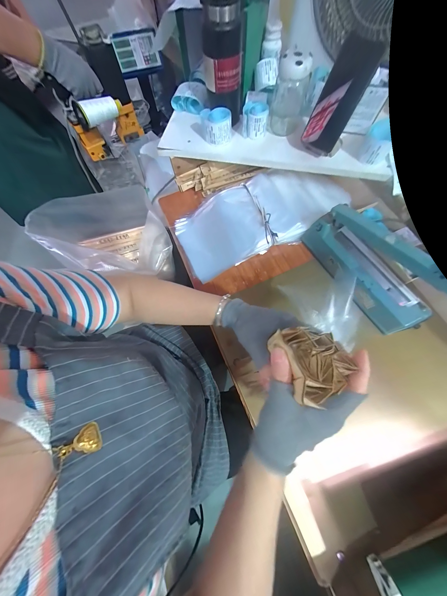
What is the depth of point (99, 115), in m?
0.530
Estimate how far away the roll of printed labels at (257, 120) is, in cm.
49.7
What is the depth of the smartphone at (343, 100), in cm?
40.7
